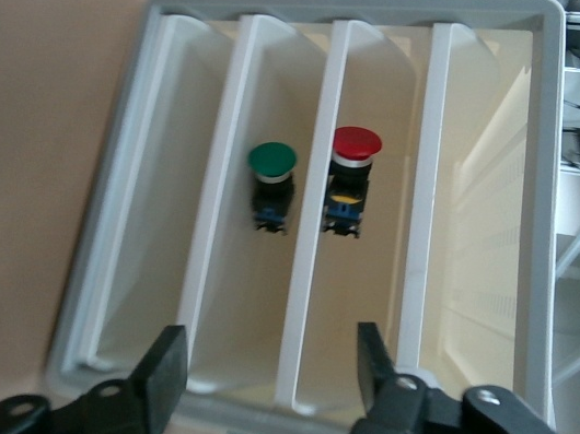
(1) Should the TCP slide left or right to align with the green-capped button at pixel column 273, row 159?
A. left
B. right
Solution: A
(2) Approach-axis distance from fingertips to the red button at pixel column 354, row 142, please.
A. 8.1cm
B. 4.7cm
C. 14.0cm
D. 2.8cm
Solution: C
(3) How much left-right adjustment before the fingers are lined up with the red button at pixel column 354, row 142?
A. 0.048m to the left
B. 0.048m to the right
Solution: B
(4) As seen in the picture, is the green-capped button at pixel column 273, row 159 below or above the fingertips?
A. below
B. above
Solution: B
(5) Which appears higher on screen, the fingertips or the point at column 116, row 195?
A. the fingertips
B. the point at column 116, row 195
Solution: B
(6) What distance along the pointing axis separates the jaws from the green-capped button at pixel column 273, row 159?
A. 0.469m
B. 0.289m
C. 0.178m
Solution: C
